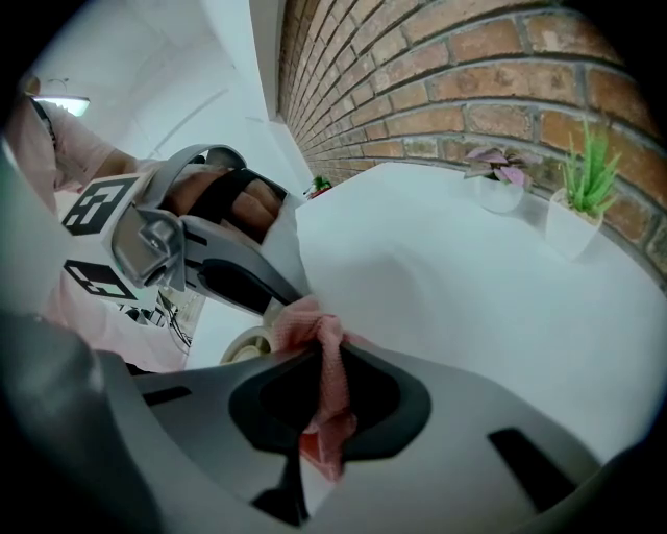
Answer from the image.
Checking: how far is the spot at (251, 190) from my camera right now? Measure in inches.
4.0
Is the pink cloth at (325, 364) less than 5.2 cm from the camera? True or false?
False.
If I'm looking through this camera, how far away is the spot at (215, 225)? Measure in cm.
6.9
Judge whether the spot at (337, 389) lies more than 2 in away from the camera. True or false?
True.
